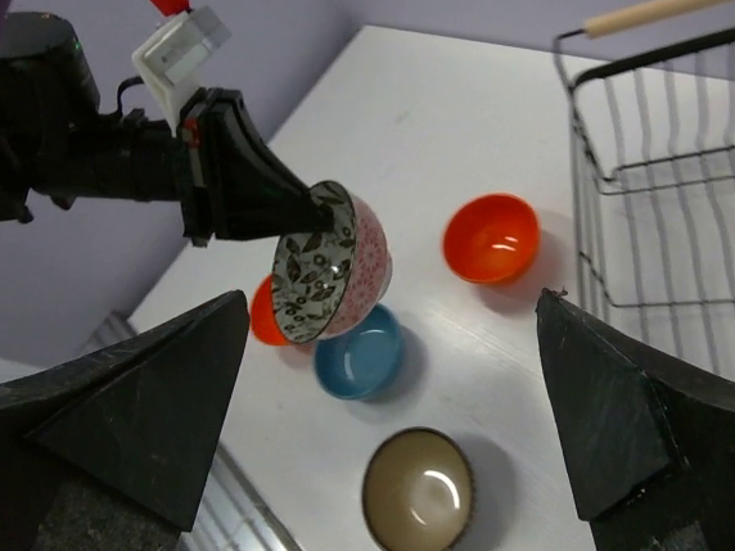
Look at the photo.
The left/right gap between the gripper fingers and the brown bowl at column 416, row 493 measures 0.013m to the right.
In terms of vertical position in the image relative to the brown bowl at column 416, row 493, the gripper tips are further up.
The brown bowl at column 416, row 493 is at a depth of 0.499m.
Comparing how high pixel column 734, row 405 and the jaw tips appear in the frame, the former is lower.
